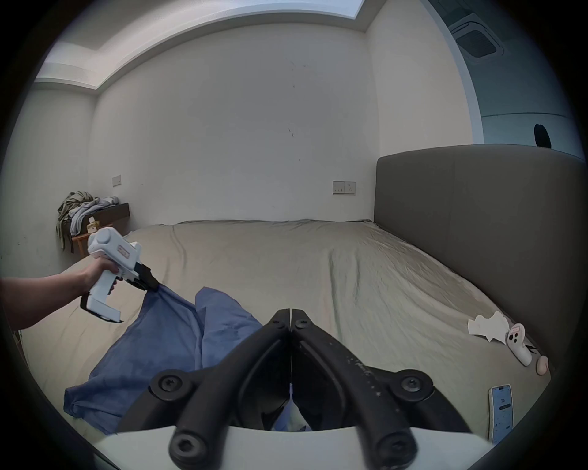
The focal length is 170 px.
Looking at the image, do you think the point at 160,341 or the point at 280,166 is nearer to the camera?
the point at 160,341

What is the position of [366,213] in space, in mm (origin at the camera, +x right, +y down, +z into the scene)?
(574, -174, 1301)

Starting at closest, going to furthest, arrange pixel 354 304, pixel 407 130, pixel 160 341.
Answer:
1. pixel 160 341
2. pixel 354 304
3. pixel 407 130

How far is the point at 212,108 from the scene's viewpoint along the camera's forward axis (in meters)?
1.010

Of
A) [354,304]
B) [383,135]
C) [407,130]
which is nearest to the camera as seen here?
[354,304]

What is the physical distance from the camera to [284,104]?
1035 millimetres

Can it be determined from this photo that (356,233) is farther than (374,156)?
No

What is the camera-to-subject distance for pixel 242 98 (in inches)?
39.39

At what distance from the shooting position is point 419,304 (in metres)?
0.378

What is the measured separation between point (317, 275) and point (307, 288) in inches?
3.25

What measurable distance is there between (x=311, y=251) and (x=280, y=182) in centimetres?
67.5

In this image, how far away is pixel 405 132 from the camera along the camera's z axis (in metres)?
0.799

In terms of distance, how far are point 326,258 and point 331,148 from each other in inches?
34.40

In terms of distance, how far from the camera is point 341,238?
0.912 metres

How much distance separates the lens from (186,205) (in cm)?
124.5

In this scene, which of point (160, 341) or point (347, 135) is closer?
point (160, 341)

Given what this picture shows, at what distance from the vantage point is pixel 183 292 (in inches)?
17.41

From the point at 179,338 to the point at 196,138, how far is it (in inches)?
53.78

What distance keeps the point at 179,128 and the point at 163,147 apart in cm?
22.1

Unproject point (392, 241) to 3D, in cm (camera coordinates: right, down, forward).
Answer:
(53.9, 3.1, 86.1)

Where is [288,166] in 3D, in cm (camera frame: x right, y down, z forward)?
(-4.0, -49.4, 118.7)

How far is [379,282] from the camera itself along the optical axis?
0.506 meters

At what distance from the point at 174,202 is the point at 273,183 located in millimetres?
861
